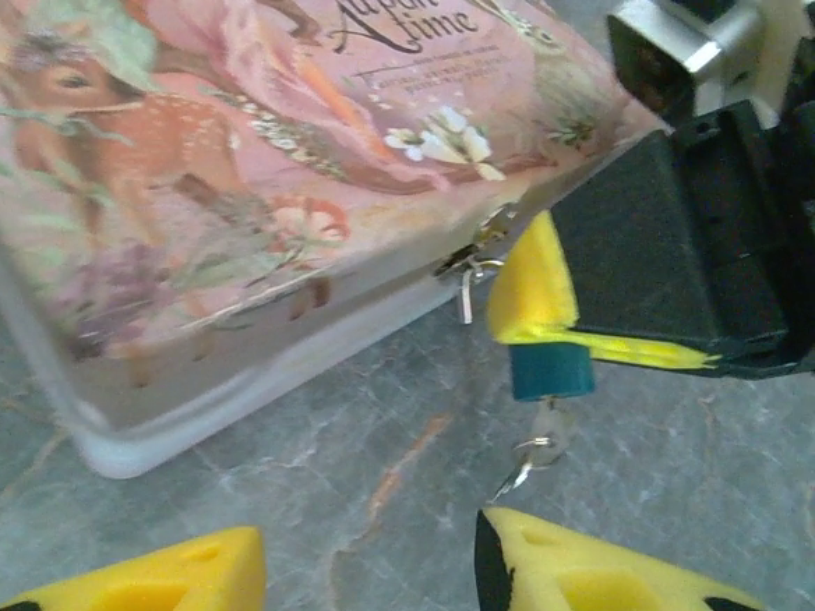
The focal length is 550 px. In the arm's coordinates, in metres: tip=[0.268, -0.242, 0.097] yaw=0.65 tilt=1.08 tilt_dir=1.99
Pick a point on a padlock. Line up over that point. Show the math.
Padlock: pixel (550, 371)
Going straight down, the gripper lands at: (260, 603)
Error right in the picture ≈ 0.066 m
Error up in the picture ≈ 0.058 m
Picture right, in the arm's axes = (cos(yaw), sin(yaw)) = (cos(0.65), sin(0.65)) = (0.796, 0.605)
Picture up, in the arm's axes = (-sin(yaw), cos(yaw)) = (-0.605, 0.796)
Move = error right × picture right + error up × picture up = 0.066 × (0.796, 0.605) + 0.058 × (-0.605, 0.796) = (0.017, 0.086) m
New position = tip + move = (0.268, -0.242) + (0.017, 0.086) = (0.285, -0.156) m
Distance to move = √(0.017² + 0.086²) = 0.088 m
Lined up before the move (within 0.02 m)? 0.088 ≥ 0.02, so no
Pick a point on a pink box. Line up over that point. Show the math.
Pink box: pixel (203, 168)
Going straight down, the gripper lands at: (260, 603)
Error right in the picture ≈ -0.040 m
Error up in the picture ≈ 0.077 m
Picture right, in the arm's axes = (cos(yaw), sin(yaw)) = (cos(0.65), sin(0.65)) = (0.796, 0.605)
Picture up, in the arm's axes = (-sin(yaw), cos(yaw)) = (-0.605, 0.796)
Move = error right × picture right + error up × picture up = -0.040 × (0.796, 0.605) + 0.077 × (-0.605, 0.796) = (-0.078, 0.037) m
New position = tip + move = (0.268, -0.242) + (-0.078, 0.037) = (0.190, -0.205) m
Distance to move = √((-0.078)² + 0.037²) = 0.086 m
Lined up before the move (within 0.02 m)? 0.086 ≥ 0.02, so no
